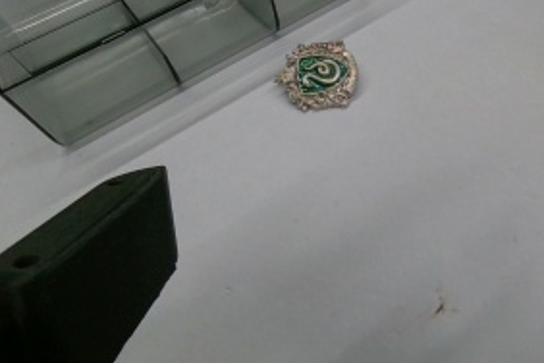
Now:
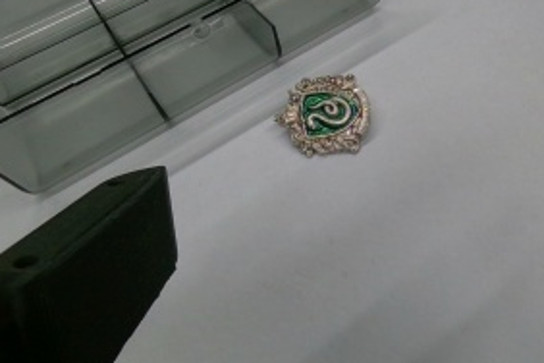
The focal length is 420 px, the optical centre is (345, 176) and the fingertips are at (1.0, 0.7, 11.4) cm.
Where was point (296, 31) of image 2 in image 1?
[292, 8]
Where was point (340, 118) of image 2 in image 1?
[331, 77]
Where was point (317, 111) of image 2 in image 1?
[311, 71]
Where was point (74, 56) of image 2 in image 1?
[93, 34]
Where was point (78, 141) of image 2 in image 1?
[101, 99]
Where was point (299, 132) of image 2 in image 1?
[296, 90]
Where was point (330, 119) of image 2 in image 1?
[322, 78]
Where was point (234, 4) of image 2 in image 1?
out of view
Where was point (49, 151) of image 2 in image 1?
[73, 112]
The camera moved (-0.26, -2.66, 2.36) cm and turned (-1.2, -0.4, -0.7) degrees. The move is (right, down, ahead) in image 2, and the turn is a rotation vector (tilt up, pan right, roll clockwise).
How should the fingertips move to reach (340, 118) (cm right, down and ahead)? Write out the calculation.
Match in image 1: (331, 77)
Lens distortion: small
Corrected for the turn = (331, 77) rotated by (1.2, 0.4, 0.7) degrees = (335, 68)
Shift in y = 68 − 118 = -50 px
Pixels from centre = 68 − 176 = -108 px
Depth = (focal length × move down − pixels from centre × move ahead) ÷ shift = (420 × (-2.66) − (-108) × 2.36) ÷ (-50) = (-1117.2 − (-254.88)) ÷ (-50) = -862.32 ÷ (-50) = 17.2 cm
Right of the camera = (x − centre x) × depth ÷ focal length = (340 − 345) × 17.2 ÷ 420 = -0.2 cm
Down from the camera = (y − centre y) × depth ÷ focal length = (118 − 176) × 17.2 ÷ 420 = -2.4 cm
From the fingertips = (right, down, depth) − fingertips = (-0.2, -2.4, 17.2) − (1.0, 0.7, 11.4) = (-1.2, -3.1, 5.8) cm
Between the fingers? no
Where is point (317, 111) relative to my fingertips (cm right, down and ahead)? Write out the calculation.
Match in image 1: (311, 71)
Lens distortion: small
Corrected for the turn = (311, 71) rotated by (1.2, 0.4, 0.7) degrees = (315, 61)
Shift in y = 61 − 111 = -50 px
Pixels from centre = 61 − 176 = -115 px
Depth = (focal length × move down − pixels from centre × move ahead) ÷ shift = (420 × (-2.66) − (-115) × 2.36) ÷ (-50) = (-1117.2 − (-271.4)) ÷ (-50) = -845.8 ÷ (-50) = 16.9 cm
Right of the camera = (x − centre x) × depth ÷ focal length = (317 − 345) × 16.9 ÷ 420 = -1.1 cm
Down from the camera = (y − centre y) × depth ÷ focal length = (111 − 176) × 16.9 ÷ 420 = -2.6 cm
From the fingertips = (right, down, depth) − fingertips = (-1.1, -2.6, 16.9) − (1.0, 0.7, 11.4) = (-2.1, -3.3, 5.5) cm
Between the fingers? no
